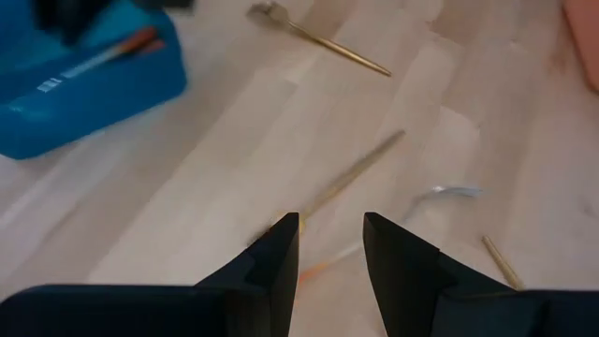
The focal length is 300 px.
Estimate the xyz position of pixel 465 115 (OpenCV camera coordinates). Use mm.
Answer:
(170, -58, 314)

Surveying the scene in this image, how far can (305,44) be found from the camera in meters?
0.341

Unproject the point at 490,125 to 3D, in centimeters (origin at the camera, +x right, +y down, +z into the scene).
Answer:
(19.5, -4.7, 31.1)

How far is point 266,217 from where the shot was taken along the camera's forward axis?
0.257 metres

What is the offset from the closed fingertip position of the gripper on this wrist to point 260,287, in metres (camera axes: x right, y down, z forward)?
(-0.018, 0.003, -0.053)

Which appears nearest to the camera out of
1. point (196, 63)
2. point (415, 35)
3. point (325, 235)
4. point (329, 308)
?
point (329, 308)

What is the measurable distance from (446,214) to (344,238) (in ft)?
0.313

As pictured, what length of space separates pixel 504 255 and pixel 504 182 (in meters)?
0.070

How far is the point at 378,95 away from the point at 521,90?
165 mm

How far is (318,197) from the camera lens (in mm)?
268

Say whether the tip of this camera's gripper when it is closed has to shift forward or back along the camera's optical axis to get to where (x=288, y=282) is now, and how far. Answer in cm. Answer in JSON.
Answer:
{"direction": "back", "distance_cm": 3.1}

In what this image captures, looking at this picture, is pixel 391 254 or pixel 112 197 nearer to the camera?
pixel 391 254

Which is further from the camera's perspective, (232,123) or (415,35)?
(415,35)

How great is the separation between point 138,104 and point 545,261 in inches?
15.20

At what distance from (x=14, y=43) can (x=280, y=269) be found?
38.5cm

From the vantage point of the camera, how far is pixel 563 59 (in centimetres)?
35.6

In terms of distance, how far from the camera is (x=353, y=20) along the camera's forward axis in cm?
36.2

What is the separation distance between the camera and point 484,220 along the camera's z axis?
268 millimetres

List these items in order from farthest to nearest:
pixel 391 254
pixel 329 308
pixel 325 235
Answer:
pixel 325 235
pixel 329 308
pixel 391 254

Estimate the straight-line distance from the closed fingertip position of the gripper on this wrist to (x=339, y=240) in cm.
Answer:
15.0

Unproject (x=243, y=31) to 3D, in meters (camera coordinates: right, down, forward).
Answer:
(-0.067, -0.160, 0.344)

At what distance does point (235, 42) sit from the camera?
0.337 metres

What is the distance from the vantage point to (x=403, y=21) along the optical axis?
36.6 cm

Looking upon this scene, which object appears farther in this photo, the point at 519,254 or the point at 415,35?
the point at 415,35

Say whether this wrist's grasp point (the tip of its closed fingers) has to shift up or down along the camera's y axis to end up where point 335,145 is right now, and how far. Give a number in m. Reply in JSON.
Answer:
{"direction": "up", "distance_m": 0.044}

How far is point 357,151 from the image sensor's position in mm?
289

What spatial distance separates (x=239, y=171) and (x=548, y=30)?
0.419 metres
